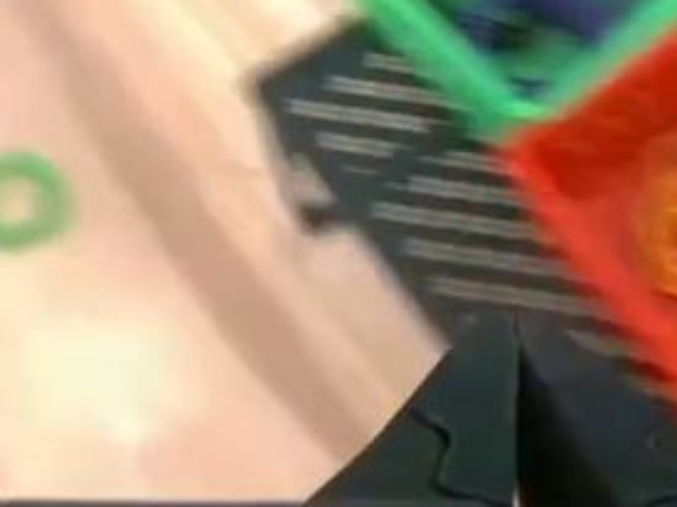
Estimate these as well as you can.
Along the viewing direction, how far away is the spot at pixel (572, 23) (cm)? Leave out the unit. 26.4
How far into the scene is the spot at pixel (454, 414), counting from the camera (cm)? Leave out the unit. 7.4
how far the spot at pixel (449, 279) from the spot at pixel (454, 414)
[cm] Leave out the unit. 18.1
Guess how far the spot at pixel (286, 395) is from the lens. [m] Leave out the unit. 0.384
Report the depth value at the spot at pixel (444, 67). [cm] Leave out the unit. 23.2
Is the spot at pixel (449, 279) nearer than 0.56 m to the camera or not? Yes.
